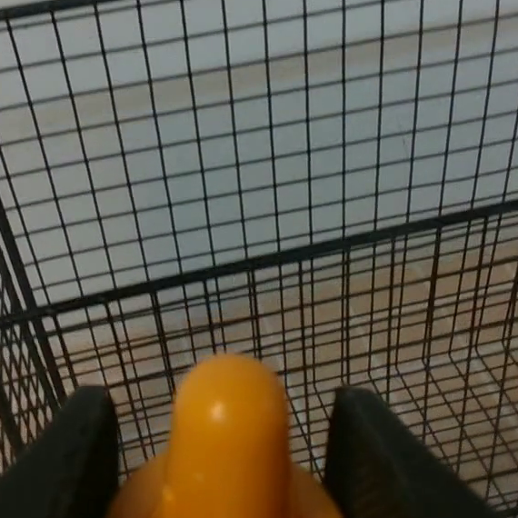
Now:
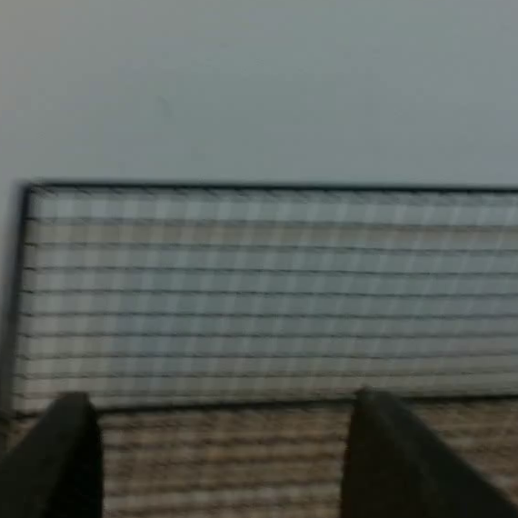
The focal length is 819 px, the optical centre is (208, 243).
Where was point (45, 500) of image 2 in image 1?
on the gripper
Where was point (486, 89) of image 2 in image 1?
out of view
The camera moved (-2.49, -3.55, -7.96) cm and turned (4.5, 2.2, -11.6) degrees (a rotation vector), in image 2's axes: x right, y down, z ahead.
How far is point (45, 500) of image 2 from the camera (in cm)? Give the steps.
Same point in image 1: it moves with the camera, so can't triangulate
Depth ≈ 8.5 cm
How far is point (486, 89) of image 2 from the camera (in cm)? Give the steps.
Same point in image 1: out of view, so can't triangulate
Depth ≈ 42.7 cm
